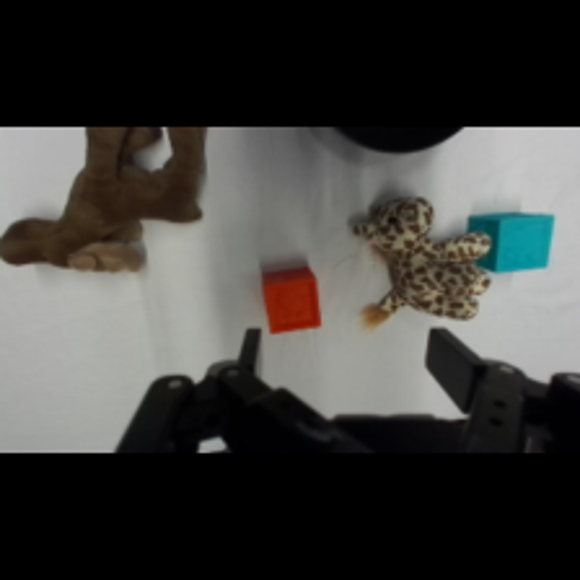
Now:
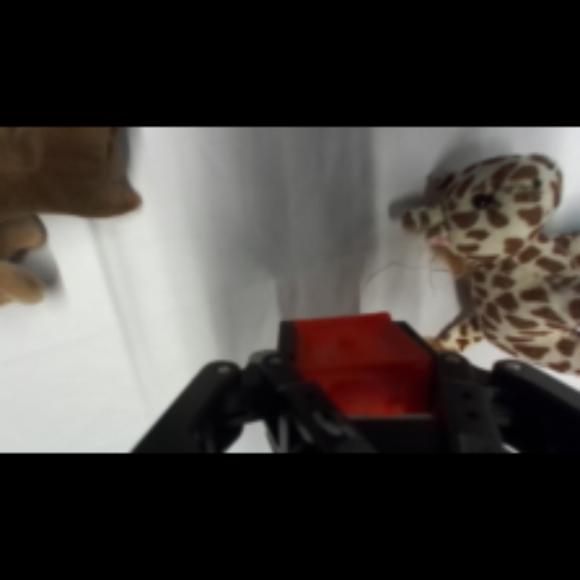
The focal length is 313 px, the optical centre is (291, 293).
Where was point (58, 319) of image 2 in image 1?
[142, 285]
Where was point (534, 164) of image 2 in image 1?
[416, 203]
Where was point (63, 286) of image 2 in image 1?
[148, 261]
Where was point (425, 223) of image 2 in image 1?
[365, 232]
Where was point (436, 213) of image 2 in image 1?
[370, 226]
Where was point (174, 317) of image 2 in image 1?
[216, 285]
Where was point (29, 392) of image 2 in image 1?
[116, 334]
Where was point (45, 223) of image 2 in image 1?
[143, 225]
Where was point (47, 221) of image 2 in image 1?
[145, 224]
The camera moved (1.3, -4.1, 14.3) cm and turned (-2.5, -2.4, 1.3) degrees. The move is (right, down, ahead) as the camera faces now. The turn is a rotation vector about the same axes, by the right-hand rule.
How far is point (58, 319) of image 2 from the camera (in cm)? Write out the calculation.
Same point in image 1: (142, 285)
Lens distortion: small
Without the rotation = (142, 285) rotated by (2.5, 2.4, -1.3) degrees = (157, 275)
Parallax in x = 157 - 58 = 99 px
Pixels from centre = 157 - 291 = -134 px
Depth = (focal length * move right - pixels from centre * move ahead) / parallax = (313 * 1.3 - (-134) * 14.3) / 99 = (406.9 - (-1916.2)) / 99 = 2323.1 / 99 = 23.5 cm
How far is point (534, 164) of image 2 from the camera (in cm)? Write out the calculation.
Same point in image 1: (416, 203)
Lens distortion: small
Without the rotation = (416, 203) rotated by (2.5, 2.4, -1.3) degrees = (431, 183)
Parallax in x = 431 - 534 = -103 px
Pixels from centre = 431 - 291 = 140 px
Depth = (focal length * move right - pixels from centre * move ahead) / parallax = (313 * 1.3 - 140 * 14.3) / (-103) = (406.9 - 2002) / (-103) = -1595.1 / (-103) = 15.5 cm
